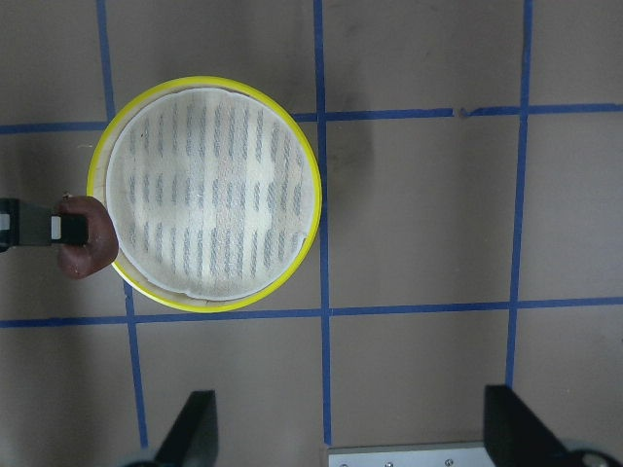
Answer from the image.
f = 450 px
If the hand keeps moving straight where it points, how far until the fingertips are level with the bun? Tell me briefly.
The bun: 20 cm.
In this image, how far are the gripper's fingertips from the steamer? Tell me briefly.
Estimated at 33 cm.
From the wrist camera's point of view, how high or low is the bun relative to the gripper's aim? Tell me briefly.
Estimate: 3 cm up.
